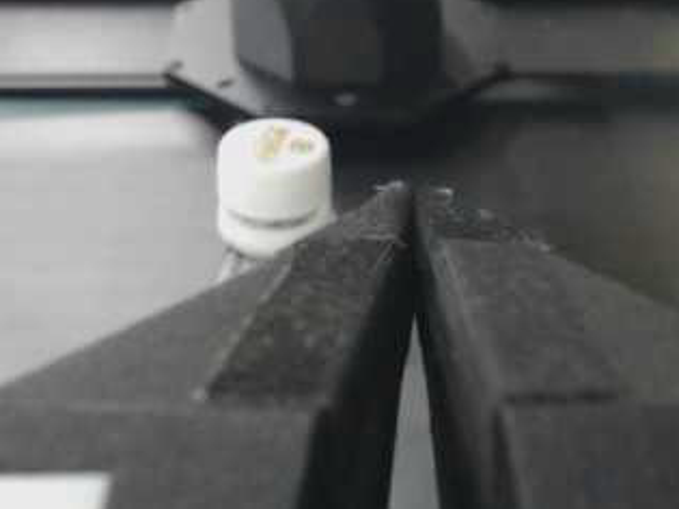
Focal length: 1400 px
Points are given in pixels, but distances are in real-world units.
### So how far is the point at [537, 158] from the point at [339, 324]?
Approximately 630 millimeters

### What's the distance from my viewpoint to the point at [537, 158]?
Approximately 726 millimeters

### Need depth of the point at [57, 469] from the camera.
Approximately 82 millimeters

